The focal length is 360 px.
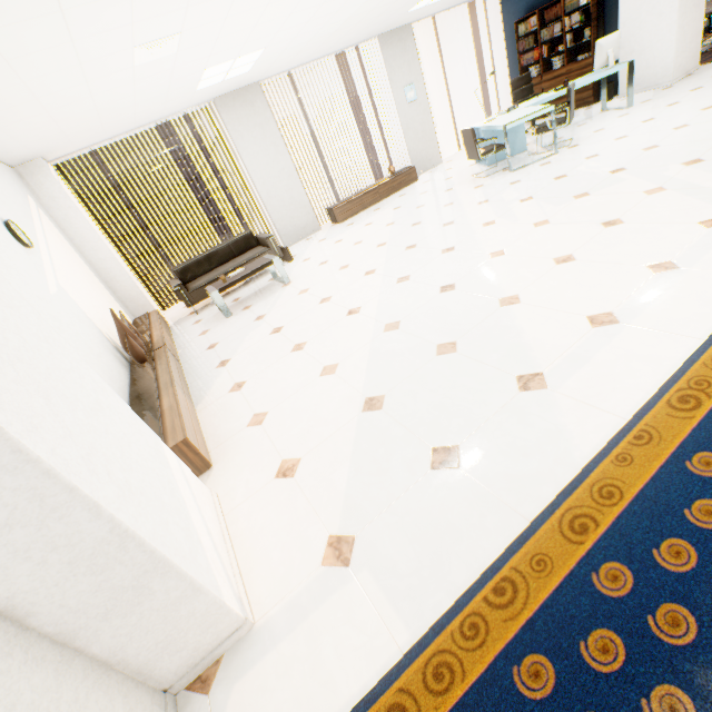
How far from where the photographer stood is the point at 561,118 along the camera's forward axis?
20.8 feet

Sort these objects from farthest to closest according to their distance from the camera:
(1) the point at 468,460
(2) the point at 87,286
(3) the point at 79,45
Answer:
(2) the point at 87,286 → (3) the point at 79,45 → (1) the point at 468,460

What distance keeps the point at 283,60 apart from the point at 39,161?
169 inches

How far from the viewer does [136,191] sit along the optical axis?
51688mm

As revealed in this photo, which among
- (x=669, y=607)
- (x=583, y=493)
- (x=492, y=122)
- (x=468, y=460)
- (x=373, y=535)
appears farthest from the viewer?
(x=492, y=122)

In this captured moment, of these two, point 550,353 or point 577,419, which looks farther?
point 550,353

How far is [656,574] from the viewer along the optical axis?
1271 millimetres

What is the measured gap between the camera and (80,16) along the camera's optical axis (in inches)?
103

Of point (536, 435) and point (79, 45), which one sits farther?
point (79, 45)

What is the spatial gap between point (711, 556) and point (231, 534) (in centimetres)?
222

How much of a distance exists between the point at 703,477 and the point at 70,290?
5.44 metres

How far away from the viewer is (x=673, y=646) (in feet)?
3.67

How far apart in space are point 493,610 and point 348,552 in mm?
697

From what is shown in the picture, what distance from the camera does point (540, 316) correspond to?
107 inches

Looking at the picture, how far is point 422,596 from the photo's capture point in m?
1.50

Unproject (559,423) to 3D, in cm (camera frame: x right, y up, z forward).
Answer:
(109, -36, 192)

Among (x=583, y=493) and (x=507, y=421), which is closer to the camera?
(x=583, y=493)

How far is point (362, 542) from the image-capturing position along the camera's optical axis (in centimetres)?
179

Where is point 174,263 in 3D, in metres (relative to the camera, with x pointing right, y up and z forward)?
(-29.00, 14.81, 56.75)

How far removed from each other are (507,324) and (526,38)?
9952 mm

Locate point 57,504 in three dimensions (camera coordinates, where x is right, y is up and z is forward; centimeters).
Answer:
(-92, -46, 110)

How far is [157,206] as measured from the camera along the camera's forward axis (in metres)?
53.4

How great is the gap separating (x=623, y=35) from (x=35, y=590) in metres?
11.5
